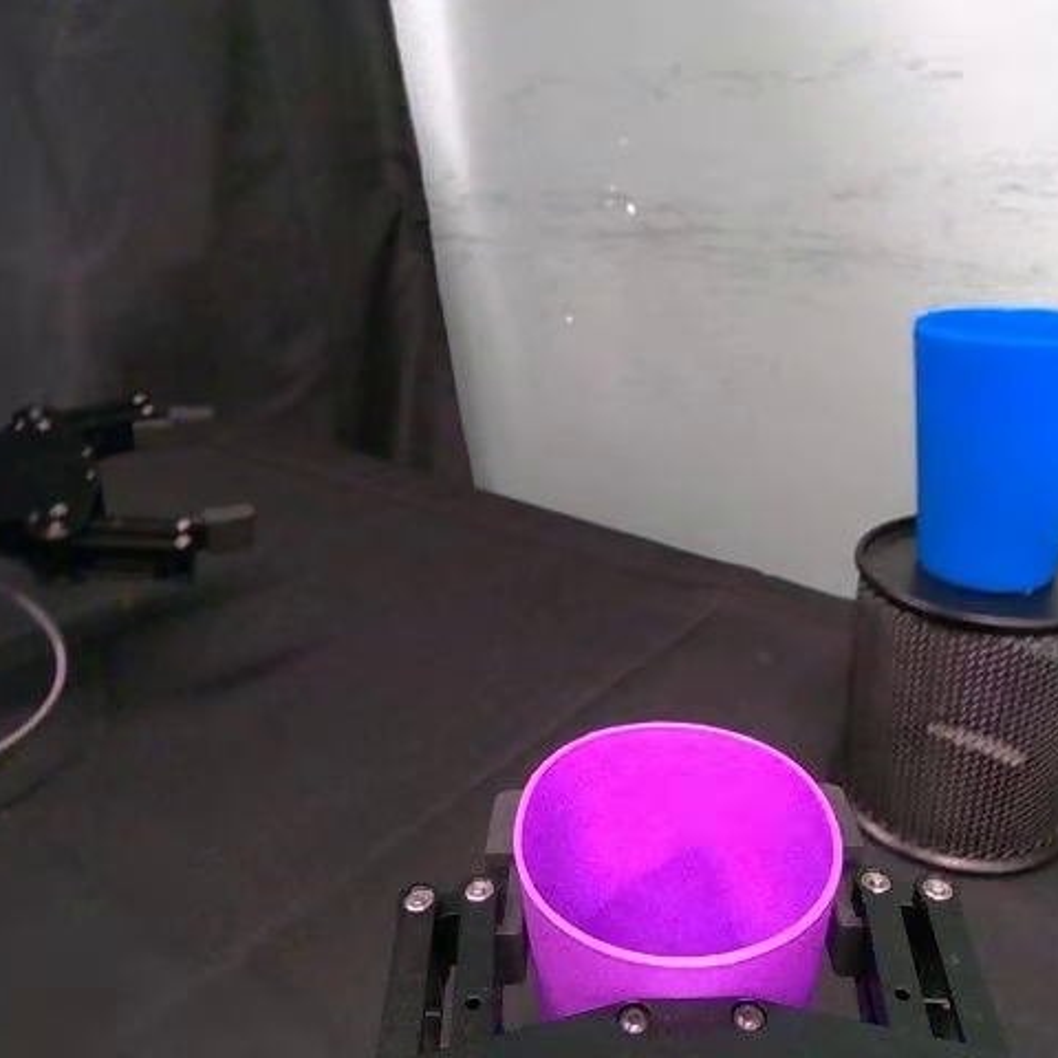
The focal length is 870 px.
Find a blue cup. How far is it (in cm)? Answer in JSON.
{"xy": [1015, 446], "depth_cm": 25.2}
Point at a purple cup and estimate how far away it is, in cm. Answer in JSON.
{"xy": [677, 867], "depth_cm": 16.8}
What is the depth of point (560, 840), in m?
0.16
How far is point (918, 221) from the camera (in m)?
0.68
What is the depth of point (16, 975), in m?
0.26
